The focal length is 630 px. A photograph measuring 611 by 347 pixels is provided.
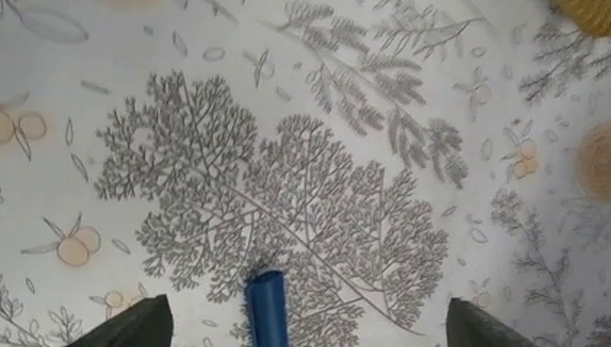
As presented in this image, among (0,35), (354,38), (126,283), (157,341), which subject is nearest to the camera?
(157,341)

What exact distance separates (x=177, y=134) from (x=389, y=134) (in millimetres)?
85

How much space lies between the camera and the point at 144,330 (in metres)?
0.115

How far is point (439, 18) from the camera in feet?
0.840

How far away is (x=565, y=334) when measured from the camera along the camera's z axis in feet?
1.024

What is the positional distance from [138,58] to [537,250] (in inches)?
7.91

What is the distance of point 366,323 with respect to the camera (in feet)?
0.864

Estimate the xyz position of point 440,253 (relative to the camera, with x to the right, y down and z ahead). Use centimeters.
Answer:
(6.0, 3.5, 27.3)

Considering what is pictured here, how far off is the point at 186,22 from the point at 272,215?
0.076 meters

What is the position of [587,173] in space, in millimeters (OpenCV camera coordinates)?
(137, 0, 301)

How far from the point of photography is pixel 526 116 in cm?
28.1

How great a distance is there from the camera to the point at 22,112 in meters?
0.201

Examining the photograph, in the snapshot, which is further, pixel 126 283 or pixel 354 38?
pixel 354 38

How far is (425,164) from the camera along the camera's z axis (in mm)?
264

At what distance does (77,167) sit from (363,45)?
0.375ft

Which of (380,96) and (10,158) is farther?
(380,96)

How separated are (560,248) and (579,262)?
1.5cm

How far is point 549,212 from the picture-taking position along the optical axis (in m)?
0.295

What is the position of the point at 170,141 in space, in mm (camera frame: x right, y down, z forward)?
(-47, -11, 221)

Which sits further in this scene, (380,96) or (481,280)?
(481,280)

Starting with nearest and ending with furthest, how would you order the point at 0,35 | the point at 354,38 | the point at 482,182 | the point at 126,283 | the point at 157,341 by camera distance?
the point at 157,341
the point at 0,35
the point at 126,283
the point at 354,38
the point at 482,182

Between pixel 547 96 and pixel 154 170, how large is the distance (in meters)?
0.178

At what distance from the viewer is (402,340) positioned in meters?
0.272
